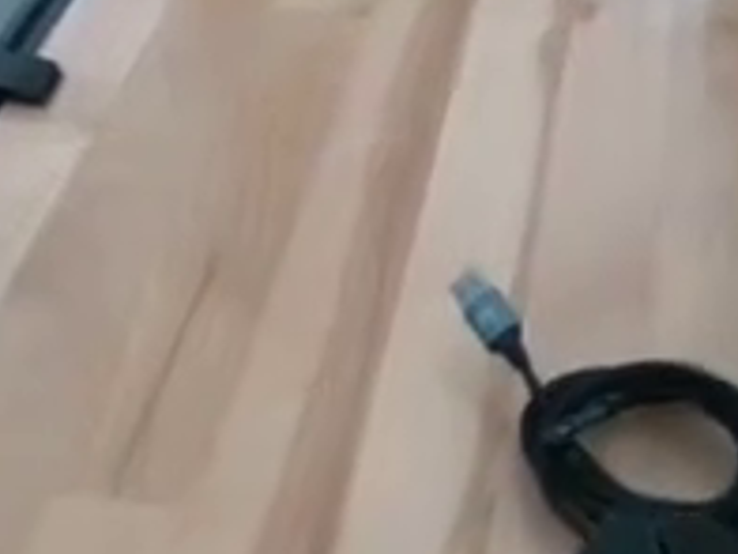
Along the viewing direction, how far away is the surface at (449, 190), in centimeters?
49.0 centimeters
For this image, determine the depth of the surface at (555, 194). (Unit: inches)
19.2 inches
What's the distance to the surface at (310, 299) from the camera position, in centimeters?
44.8 centimeters
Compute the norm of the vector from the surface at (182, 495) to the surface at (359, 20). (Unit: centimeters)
26.8 centimeters
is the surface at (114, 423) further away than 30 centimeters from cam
yes
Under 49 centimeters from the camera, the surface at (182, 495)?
yes
